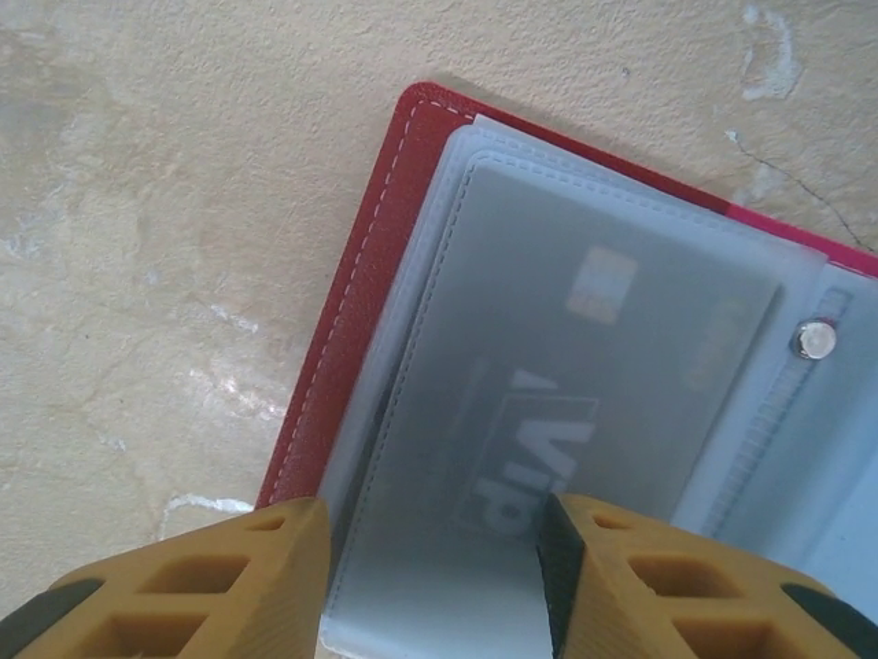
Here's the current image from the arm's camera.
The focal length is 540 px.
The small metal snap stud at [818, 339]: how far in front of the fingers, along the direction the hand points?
1.0 centimeters
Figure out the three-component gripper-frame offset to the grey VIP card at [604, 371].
right: 2.7 centimeters, then up: 2.6 centimeters, then forward: 0.8 centimeters
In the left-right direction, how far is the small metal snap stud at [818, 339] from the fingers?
right: 6.2 centimeters
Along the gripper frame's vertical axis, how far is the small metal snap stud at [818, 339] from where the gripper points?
up: 3.1 centimeters
